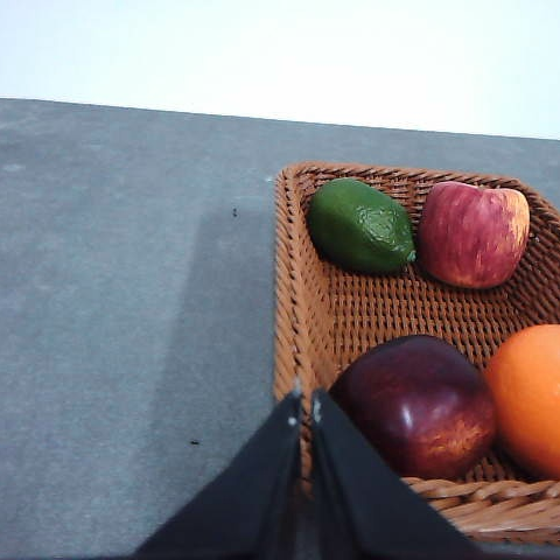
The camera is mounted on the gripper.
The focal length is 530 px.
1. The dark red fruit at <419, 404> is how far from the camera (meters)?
The estimated depth of the dark red fruit at <419, 404> from the camera is 0.199 meters.
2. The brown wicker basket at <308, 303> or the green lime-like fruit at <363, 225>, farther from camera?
Of the two, the brown wicker basket at <308, 303> and the green lime-like fruit at <363, 225>, the farther is the green lime-like fruit.
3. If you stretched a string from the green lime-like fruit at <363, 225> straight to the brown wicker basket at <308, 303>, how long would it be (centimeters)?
Measured in 3D, the distance from the green lime-like fruit at <363, 225> to the brown wicker basket at <308, 303> is 10.5 centimeters.
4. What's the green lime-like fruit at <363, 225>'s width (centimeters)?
To grasp the green lime-like fruit at <363, 225>, the gripper must open about 5.8 centimeters.
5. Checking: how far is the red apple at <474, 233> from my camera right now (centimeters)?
The distance between the lens and the red apple at <474, 233> is 33.2 centimeters.
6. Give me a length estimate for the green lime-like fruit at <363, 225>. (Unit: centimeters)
The span of the green lime-like fruit at <363, 225> along its longest direction is 8.4 centimeters.
